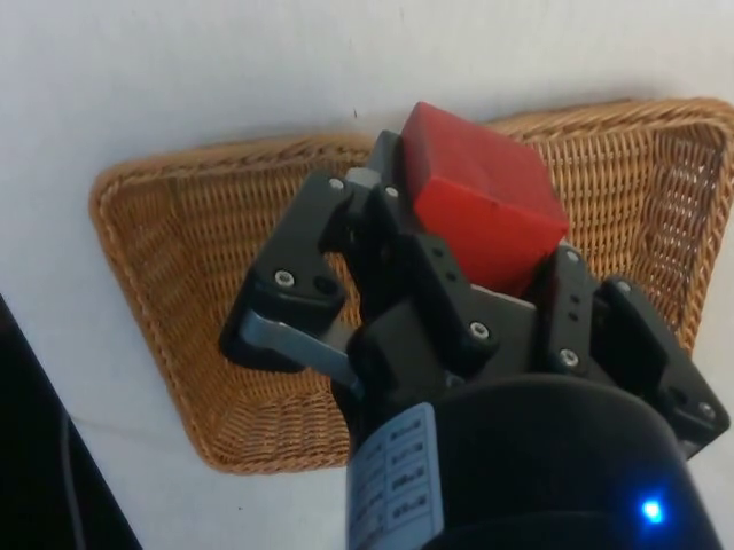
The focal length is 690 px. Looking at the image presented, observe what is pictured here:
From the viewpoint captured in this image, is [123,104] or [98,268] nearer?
[123,104]

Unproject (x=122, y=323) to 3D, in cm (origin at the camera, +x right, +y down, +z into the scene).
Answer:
(-20.0, 2.9, 56.6)

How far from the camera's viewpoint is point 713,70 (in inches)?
17.38

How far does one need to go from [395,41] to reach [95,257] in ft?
0.89

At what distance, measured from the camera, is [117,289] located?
54.4 centimetres

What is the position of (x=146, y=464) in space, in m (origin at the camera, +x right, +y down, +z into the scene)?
(-0.217, 0.172, 0.683)

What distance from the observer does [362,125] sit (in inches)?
18.16

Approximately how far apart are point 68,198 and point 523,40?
0.32 m

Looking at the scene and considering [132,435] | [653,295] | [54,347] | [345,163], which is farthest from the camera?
[132,435]

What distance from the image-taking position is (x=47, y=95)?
0.45 meters

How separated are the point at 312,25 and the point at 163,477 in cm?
47.2

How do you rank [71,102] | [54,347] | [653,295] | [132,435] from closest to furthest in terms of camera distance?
1. [71,102]
2. [653,295]
3. [54,347]
4. [132,435]

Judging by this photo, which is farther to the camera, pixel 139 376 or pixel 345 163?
pixel 139 376

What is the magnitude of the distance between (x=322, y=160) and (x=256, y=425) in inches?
11.18

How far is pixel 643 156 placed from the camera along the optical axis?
467 mm

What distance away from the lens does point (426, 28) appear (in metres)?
0.42

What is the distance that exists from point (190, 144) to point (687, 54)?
0.32 meters

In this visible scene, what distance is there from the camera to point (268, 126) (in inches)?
18.14

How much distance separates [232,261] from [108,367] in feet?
0.55

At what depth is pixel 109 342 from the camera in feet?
1.90

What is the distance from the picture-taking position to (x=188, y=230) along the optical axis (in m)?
0.50

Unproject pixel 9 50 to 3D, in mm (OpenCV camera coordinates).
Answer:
(-219, -144, 427)

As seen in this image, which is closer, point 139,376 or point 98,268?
point 98,268
